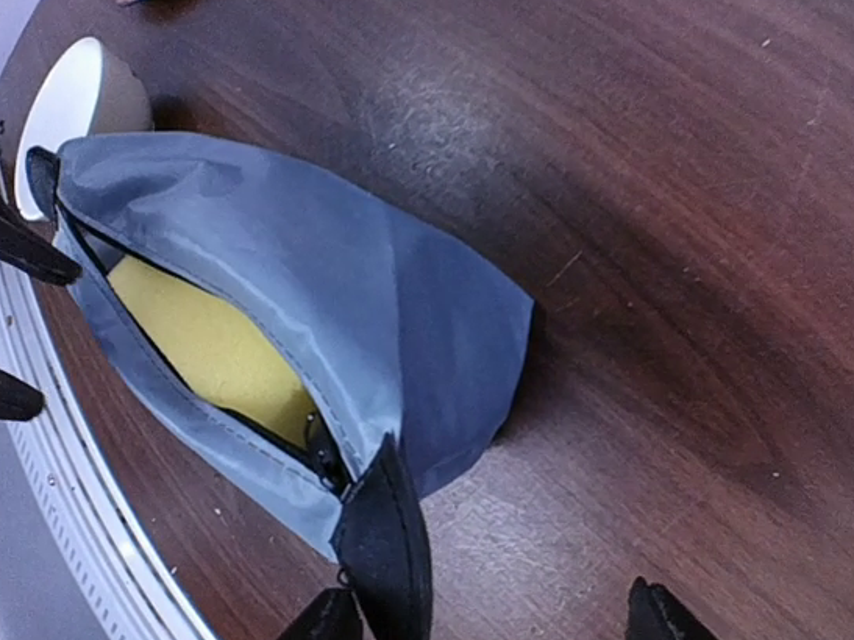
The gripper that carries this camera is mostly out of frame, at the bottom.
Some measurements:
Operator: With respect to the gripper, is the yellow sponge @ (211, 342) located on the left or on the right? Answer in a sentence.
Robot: Compared with the jaws, the yellow sponge @ (211, 342) is off to the left.
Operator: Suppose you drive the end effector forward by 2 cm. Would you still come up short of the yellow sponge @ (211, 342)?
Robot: yes
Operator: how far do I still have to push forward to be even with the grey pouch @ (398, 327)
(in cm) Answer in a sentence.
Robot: The gripper's remaining advance to be level with the grey pouch @ (398, 327) is 4.3 cm.
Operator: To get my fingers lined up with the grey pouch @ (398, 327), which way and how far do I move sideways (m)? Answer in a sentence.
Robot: The TCP must translate sideways to align with the grey pouch @ (398, 327), by 0.020 m to the left.
